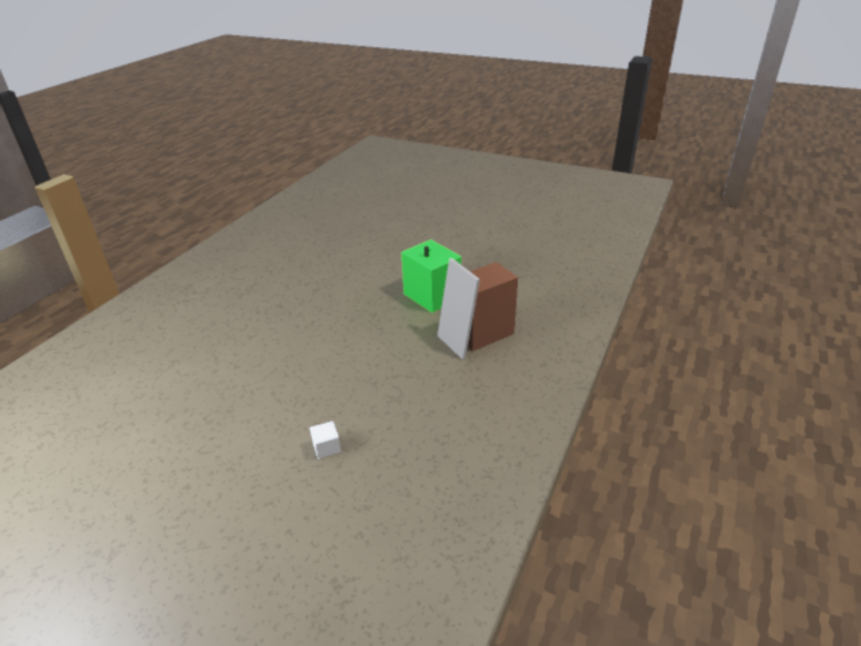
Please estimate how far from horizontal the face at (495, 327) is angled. 90 degrees.
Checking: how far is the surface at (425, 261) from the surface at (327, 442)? 29.3 centimeters.
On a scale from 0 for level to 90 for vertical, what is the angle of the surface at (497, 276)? 1 degree.
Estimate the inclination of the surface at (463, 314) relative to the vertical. 9 degrees.
